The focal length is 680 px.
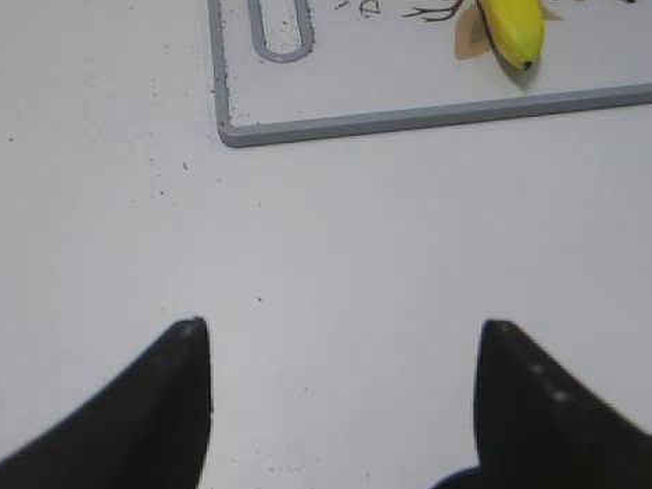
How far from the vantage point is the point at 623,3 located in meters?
0.452

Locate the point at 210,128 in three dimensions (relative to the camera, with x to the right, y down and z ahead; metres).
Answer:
(-0.072, -0.072, 0.419)

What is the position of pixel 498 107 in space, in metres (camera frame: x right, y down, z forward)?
(0.106, -0.084, 0.413)

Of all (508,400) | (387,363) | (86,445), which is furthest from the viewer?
(387,363)

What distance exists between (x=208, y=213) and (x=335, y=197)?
7.3 centimetres

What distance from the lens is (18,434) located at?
334 mm

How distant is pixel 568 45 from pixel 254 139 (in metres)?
0.214

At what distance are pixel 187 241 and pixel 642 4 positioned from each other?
0.340 meters

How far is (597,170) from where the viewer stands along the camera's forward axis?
0.396m

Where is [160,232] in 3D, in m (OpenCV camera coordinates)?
(-0.093, -0.007, 0.384)

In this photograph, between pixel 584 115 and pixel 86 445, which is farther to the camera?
pixel 584 115

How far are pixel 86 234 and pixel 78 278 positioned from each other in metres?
0.027

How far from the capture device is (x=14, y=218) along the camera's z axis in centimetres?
39.1

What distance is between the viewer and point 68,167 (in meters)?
0.406

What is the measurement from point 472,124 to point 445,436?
18.9cm

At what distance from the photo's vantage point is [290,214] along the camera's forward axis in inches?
15.26

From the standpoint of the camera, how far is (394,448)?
32.6cm

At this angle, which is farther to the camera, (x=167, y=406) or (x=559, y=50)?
(x=559, y=50)

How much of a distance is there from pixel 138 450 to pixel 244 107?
13.89 inches

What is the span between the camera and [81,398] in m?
0.342

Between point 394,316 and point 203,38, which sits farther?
point 203,38

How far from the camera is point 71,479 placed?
7.3cm

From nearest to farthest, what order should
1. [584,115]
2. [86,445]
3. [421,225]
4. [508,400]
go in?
[86,445], [508,400], [421,225], [584,115]
